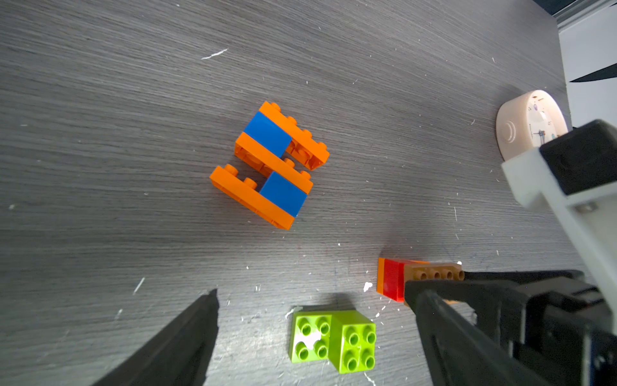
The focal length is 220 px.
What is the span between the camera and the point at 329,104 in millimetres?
222

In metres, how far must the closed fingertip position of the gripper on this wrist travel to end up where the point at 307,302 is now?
0.102

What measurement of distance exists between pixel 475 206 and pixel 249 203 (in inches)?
12.00

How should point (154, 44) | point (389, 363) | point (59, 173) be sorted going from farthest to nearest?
point (389, 363), point (154, 44), point (59, 173)

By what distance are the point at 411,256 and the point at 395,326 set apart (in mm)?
68

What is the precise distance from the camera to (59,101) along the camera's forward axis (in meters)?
0.140

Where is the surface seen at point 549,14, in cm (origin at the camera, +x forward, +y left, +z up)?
(51.0, -56.7, 38.4)

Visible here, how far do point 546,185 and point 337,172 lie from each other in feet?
0.467

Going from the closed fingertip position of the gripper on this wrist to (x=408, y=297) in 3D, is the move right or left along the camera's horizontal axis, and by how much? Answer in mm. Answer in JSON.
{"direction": "right", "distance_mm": 74}

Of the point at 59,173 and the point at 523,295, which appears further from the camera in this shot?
the point at 59,173

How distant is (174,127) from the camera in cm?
16.4

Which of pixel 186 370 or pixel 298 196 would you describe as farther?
pixel 298 196

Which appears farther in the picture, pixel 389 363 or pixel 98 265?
pixel 389 363

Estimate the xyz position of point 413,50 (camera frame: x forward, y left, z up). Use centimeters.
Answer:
(28.6, -13.5, 16.9)

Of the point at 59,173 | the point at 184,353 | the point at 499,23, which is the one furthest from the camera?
the point at 499,23

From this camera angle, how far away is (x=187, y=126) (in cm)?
16.8

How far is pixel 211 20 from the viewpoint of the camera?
18.5cm

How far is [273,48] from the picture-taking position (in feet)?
0.675

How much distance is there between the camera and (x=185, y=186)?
162 millimetres

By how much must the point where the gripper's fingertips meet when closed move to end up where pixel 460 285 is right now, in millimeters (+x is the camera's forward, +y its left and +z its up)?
(32, -88, -4)

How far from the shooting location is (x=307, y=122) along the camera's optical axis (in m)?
0.210

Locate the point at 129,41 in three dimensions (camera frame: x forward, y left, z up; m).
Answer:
(0.159, 0.136, 0.101)

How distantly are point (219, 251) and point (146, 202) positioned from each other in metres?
0.060

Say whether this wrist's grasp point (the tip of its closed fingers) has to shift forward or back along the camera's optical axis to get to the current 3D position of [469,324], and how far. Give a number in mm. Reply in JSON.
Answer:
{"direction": "back", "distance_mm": 24}

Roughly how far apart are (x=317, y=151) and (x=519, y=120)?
1.102 feet

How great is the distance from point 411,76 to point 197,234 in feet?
0.969

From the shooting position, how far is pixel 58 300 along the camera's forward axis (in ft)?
0.420
